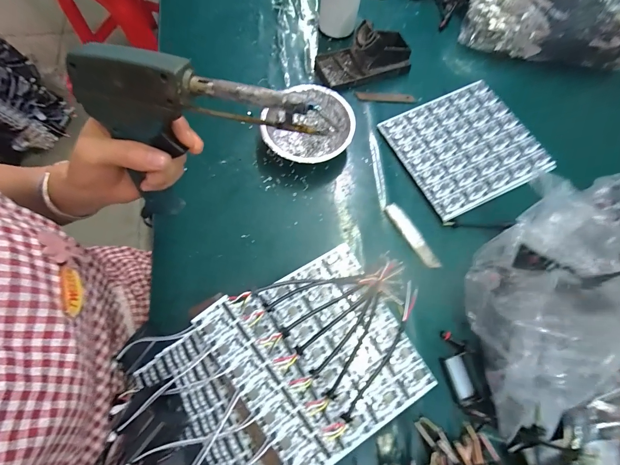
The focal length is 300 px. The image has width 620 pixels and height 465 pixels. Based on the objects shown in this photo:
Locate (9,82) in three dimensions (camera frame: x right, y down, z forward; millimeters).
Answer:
(-1134, -564, 1117)

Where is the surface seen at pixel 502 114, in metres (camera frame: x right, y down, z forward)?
(0.300, -0.184, 0.460)

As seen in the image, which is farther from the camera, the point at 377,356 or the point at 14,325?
the point at 377,356

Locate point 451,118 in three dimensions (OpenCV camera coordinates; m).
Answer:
(0.220, -0.177, 0.458)

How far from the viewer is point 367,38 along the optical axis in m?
0.444

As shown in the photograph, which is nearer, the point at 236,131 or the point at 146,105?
the point at 146,105

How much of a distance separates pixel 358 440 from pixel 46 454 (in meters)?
0.243

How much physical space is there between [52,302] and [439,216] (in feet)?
1.383

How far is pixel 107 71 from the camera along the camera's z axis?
19.8 cm

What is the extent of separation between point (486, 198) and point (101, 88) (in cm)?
45.2

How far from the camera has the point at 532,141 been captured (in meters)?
0.443

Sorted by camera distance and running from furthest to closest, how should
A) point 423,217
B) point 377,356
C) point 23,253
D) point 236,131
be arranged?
1. point 236,131
2. point 423,217
3. point 377,356
4. point 23,253

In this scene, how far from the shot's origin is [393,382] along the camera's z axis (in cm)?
30.5

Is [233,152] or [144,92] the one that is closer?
[144,92]

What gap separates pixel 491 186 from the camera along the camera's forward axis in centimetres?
42.1

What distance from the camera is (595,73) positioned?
49.6 centimetres

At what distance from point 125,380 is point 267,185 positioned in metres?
0.298

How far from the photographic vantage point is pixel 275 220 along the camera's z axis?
0.407m

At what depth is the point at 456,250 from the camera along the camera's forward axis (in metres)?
0.400

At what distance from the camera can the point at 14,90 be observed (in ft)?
3.692

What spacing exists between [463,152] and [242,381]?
421 millimetres

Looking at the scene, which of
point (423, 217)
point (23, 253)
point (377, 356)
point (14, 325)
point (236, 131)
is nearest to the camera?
point (14, 325)

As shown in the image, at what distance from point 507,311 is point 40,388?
399 millimetres
